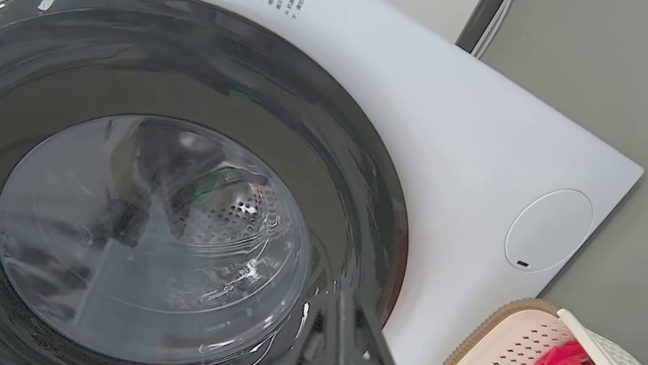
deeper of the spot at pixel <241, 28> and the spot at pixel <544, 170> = The spot at pixel <544, 170>
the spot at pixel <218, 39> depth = 36.0cm
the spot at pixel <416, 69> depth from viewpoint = 42.1cm
